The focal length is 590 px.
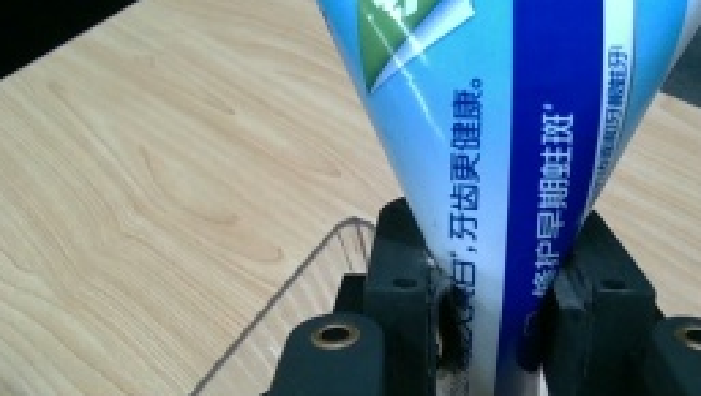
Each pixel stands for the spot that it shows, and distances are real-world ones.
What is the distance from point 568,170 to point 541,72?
13 millimetres

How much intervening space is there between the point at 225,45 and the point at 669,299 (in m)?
0.357

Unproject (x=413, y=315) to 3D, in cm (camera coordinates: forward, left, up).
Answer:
(7.7, -0.8, -1.5)

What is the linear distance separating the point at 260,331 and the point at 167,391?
13.5 centimetres

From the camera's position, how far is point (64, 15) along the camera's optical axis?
659mm

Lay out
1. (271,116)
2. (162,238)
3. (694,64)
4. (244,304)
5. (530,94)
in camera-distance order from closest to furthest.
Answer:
(530,94), (244,304), (162,238), (271,116), (694,64)

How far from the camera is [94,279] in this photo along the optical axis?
1.120 ft

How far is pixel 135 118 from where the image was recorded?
42.6 cm

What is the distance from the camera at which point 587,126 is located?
0.227ft

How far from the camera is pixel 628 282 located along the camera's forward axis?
2.85 inches

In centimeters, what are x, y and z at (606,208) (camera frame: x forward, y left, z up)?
(31.3, -14.3, -0.6)

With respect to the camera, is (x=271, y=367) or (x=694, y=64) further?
(x=694, y=64)

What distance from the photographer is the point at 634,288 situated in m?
0.072

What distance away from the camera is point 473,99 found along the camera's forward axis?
0.070 m

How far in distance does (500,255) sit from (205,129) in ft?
1.157

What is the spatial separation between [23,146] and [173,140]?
0.103 m

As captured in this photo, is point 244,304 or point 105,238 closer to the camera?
point 244,304

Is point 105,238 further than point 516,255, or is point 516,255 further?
point 105,238

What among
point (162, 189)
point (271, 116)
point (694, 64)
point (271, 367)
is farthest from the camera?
point (694, 64)

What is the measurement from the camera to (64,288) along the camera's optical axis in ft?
1.120

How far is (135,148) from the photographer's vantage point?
1.336ft

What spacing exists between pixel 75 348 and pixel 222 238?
90 mm

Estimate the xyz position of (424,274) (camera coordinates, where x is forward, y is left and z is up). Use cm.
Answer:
(8.0, -1.0, -1.0)
